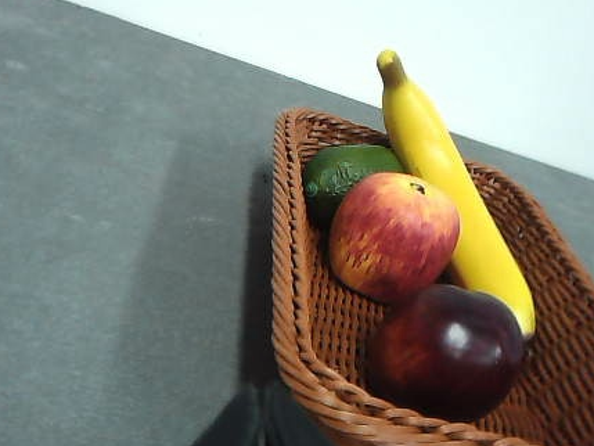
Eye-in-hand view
Checking: how far is the spot at pixel <191, 130> from my camera right now, in cm? Roughly is fine. Leave out the unit.
Answer:
50
Give me the difference in range between the spot at pixel <105, 187> and the wicker basket at <585, 376>, the first being farther. Give it in cm. Roughly is fine. Leave out the unit.
Answer:
5
Measure the red-orange apple at <392, 236> to the green fruit at <342, 175>, straight line. Give it in cm. Roughly is fine. Leave out the unit.
Answer:
7
does the camera sit more than 70 centimeters from the red-orange apple at <392, 236>
(Y/N)
Answer:
N
